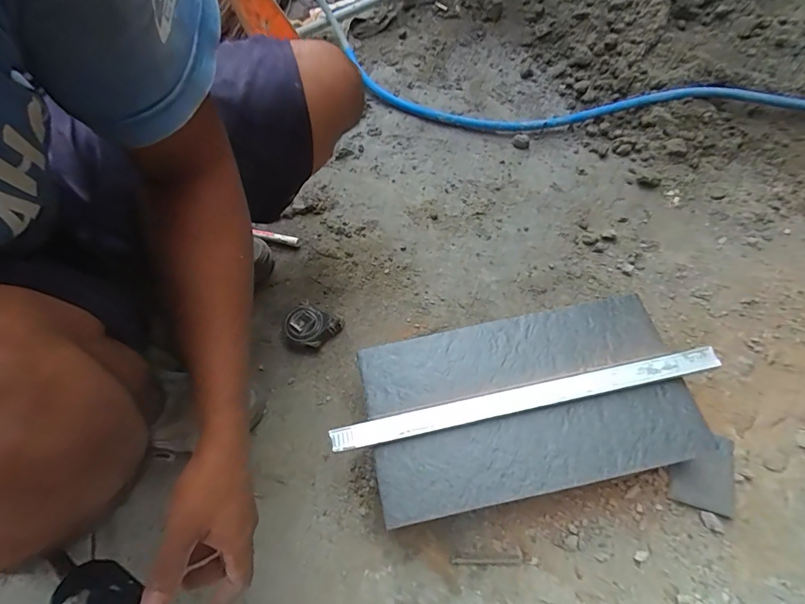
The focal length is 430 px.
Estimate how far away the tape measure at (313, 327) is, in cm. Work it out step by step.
Endpoints: (283, 326), (343, 326)
True size ≈ 9.5 cm
Size in the image = 343 - 283 = 60 px
Depth = focal length × true size / size in the image = 430 × 9.5 / 60 = 68.1 cm
